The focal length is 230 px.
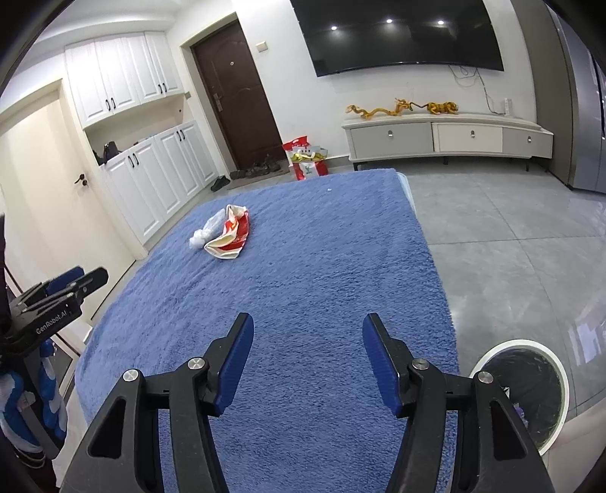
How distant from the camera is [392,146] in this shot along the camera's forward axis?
143.1cm

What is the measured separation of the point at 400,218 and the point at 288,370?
0.24m

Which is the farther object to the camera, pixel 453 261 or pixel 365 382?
pixel 453 261

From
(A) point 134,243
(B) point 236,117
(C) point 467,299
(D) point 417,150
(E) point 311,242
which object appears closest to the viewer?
(E) point 311,242

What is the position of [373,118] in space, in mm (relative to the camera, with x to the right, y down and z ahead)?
(473, -1009, 1425)

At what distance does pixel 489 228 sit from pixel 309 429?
114.3 cm

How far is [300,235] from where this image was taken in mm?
351

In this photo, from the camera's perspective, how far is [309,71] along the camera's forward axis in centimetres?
139.8

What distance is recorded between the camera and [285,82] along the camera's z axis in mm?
1501

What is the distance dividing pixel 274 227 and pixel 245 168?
2.66 metres

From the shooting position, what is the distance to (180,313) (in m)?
0.29

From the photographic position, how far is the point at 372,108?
149.7cm

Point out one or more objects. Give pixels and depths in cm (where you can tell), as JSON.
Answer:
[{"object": "black liner", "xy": [523, 391]}, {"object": "bag", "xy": [206, 231], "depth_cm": 41.6}, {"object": "wrapper", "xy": [229, 237], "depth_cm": 35.2}]

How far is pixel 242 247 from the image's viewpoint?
36.7 cm

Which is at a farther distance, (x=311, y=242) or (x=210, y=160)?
(x=210, y=160)

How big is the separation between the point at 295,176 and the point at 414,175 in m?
1.04

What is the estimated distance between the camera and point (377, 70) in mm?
1271

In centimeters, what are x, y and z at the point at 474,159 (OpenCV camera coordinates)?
(136.8, -80.6, 142.8)
